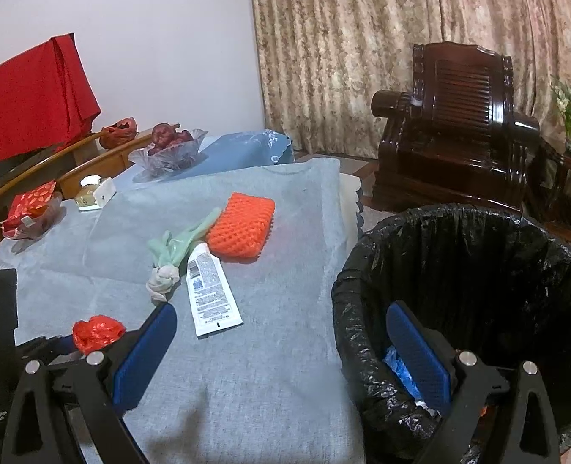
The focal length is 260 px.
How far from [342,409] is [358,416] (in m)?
0.013

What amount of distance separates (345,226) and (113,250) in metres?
0.385

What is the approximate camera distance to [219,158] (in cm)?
76.3

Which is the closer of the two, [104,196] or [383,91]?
[104,196]

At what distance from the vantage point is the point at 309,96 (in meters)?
2.087

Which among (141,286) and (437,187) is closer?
(141,286)

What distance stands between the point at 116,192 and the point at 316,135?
195.8 centimetres

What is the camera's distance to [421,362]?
0.238 ft

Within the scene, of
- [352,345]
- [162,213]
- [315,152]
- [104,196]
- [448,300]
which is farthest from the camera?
[315,152]

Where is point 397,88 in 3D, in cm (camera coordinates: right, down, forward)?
(84.8, -107.9, 159.8)

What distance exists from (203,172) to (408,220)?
555 mm

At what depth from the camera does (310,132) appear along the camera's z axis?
227.7 centimetres

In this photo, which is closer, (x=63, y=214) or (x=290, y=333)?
(x=290, y=333)

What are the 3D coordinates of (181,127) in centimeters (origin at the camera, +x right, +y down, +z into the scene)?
(-83.5, -83.8, 184.0)

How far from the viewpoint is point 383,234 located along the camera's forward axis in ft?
0.903

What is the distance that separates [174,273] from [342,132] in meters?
2.131

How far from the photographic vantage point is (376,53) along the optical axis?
154.4cm

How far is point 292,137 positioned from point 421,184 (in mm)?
1605

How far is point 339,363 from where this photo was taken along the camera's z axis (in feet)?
0.560

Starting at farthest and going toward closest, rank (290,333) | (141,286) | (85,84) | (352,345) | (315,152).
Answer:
(315,152) → (85,84) → (141,286) → (290,333) → (352,345)

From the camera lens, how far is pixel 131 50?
1.261 m

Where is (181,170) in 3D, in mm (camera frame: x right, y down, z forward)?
(-309, -183, 709)

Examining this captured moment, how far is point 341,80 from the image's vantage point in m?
1.846
